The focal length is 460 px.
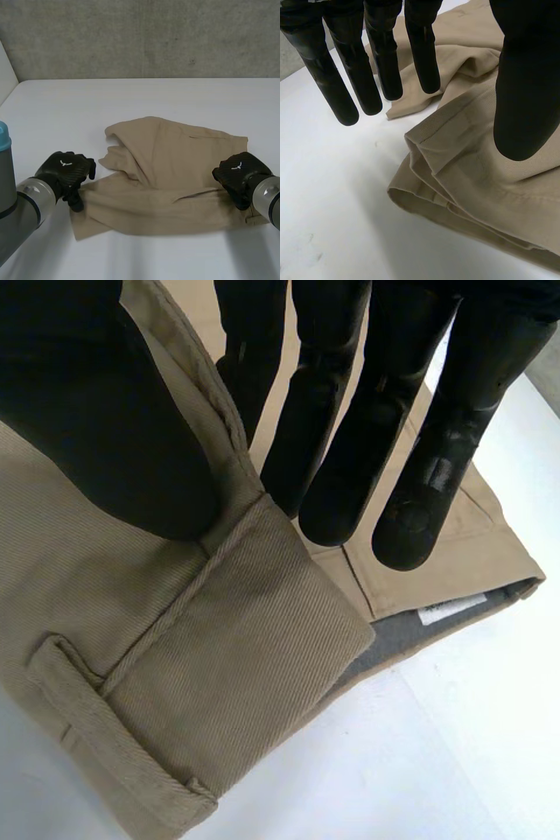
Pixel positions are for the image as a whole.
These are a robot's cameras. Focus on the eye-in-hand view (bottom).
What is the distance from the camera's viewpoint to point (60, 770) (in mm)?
143

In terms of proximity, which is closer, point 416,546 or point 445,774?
point 416,546

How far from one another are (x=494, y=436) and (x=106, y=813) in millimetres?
456

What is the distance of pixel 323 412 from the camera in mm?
138

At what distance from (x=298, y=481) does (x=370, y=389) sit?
3.4 centimetres

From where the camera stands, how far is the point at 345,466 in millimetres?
125

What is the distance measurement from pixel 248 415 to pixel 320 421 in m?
0.026

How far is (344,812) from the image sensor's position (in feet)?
0.614

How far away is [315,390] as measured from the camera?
136 millimetres

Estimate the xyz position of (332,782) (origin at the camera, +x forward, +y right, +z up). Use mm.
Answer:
(189, 21, -91)

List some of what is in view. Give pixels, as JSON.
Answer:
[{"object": "doubled waistband", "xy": [230, 664]}, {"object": "small white label", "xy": [449, 612]}]

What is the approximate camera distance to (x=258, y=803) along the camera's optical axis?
6.72 inches

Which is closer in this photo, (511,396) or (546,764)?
(546,764)

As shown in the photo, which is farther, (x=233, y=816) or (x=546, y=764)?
(x=546, y=764)

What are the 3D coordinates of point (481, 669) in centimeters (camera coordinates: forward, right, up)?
(27.3, 11.8, -6.4)

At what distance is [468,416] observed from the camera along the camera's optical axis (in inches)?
4.46

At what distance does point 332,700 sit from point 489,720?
0.109 meters

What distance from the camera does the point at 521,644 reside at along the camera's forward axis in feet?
1.014
